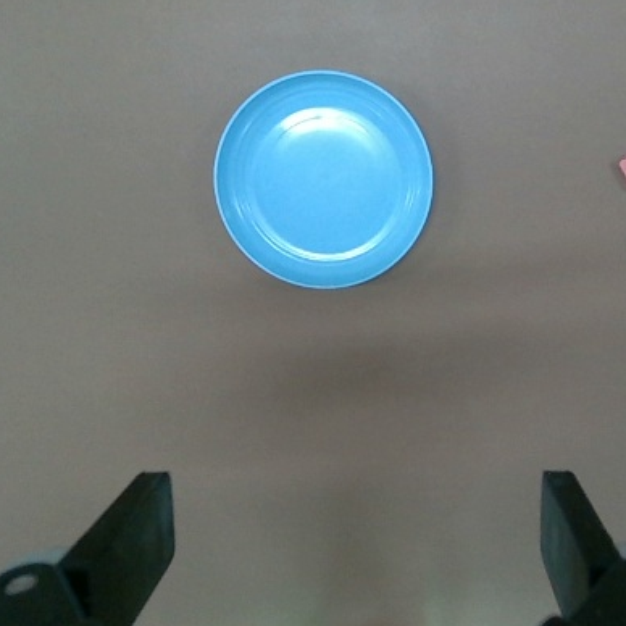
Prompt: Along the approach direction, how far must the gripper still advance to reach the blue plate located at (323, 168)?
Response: Roughly 42.9 cm.

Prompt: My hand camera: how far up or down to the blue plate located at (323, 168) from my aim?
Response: Up 10.0 cm.

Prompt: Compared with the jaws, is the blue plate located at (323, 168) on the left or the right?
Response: Left.

